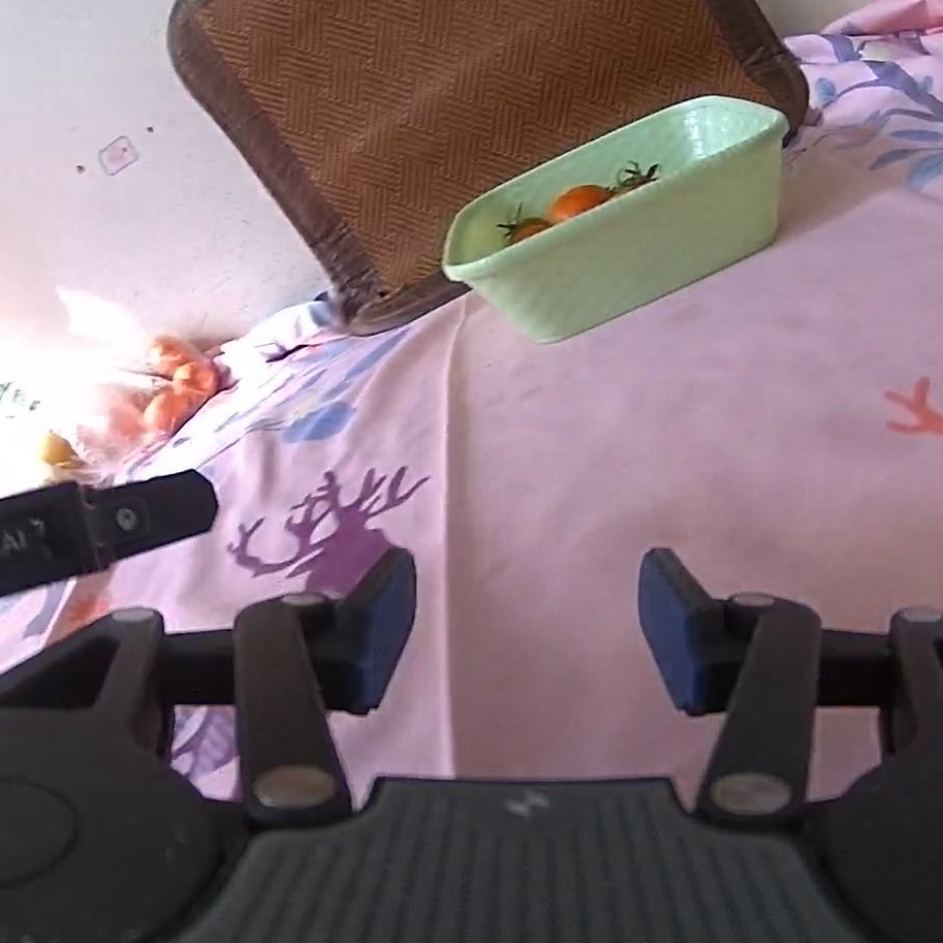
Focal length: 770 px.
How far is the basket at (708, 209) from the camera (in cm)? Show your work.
Physical size ~ 14.4 cm
Edge pixels: (474, 289), (779, 148)
Apparent size = sqrt((779 - 474)**2 + (289 - 148)**2) = 336 px
Distance from the camera = focal length * physical size / apparent size = 770 * 14.4 / 336 = 33.0 cm
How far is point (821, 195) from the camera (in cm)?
34.5
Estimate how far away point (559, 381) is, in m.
0.31
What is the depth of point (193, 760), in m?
0.21
